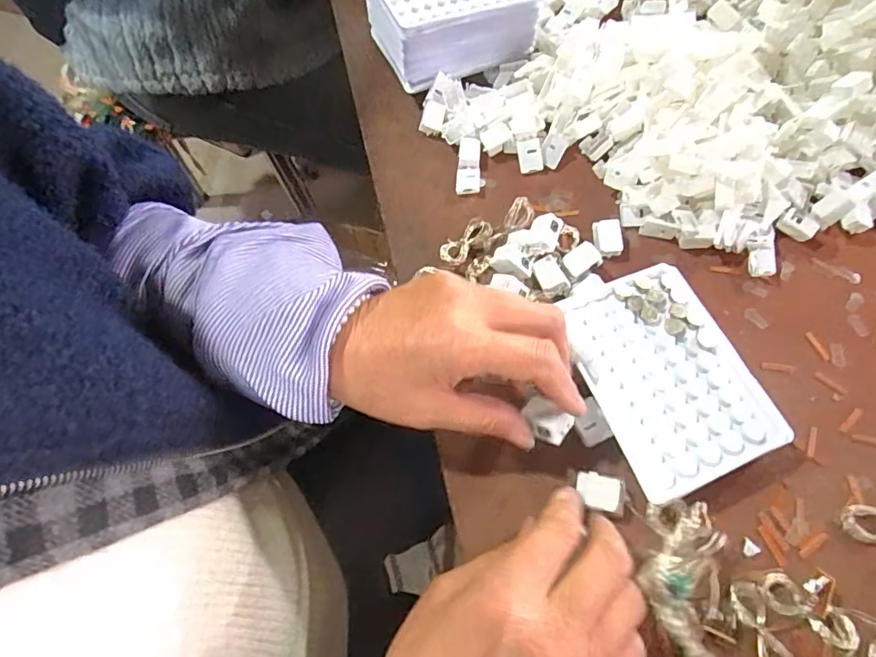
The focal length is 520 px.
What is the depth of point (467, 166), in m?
0.426
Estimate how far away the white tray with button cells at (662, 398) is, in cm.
32.3
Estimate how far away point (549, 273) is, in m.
0.364
